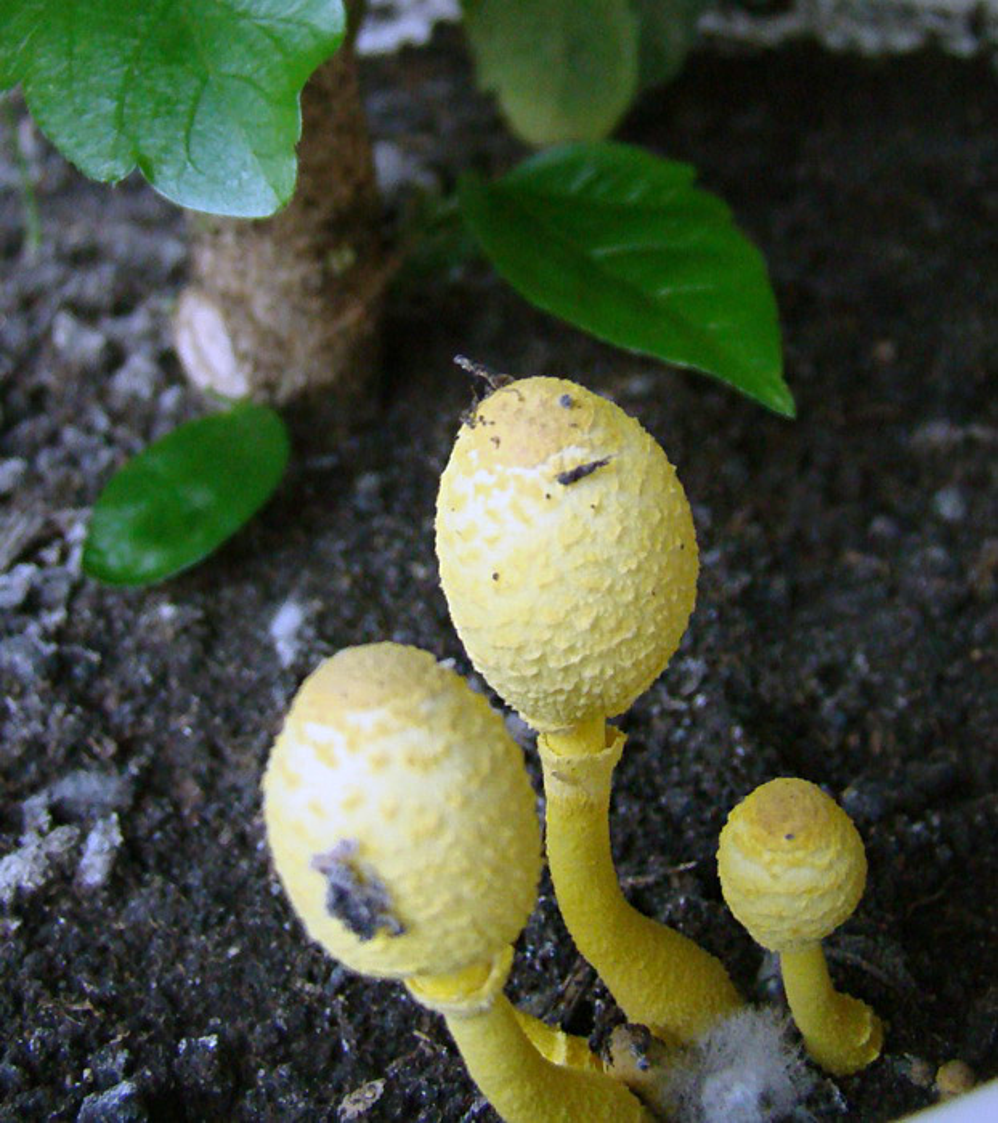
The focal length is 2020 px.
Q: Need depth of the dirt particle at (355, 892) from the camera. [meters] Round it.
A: 0.15 meters
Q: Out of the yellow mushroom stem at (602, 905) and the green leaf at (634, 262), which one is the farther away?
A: the green leaf
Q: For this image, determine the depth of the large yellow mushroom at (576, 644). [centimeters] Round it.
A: 17 centimeters
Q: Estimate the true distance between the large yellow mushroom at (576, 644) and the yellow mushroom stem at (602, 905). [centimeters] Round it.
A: 3 centimeters
